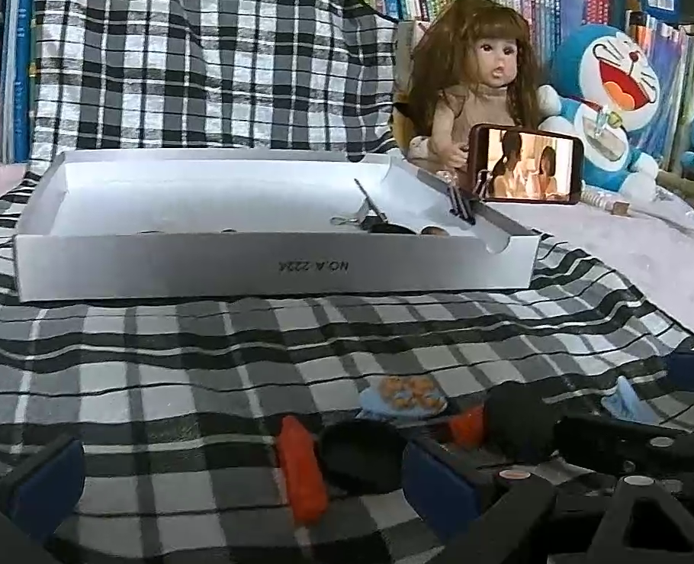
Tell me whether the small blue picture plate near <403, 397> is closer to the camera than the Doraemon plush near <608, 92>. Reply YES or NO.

YES.

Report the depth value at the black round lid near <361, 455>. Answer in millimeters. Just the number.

187

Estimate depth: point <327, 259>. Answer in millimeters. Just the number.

298

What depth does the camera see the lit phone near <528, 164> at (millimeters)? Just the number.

607

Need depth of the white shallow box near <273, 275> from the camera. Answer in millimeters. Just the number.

291

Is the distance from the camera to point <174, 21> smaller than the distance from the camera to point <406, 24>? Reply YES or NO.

YES.

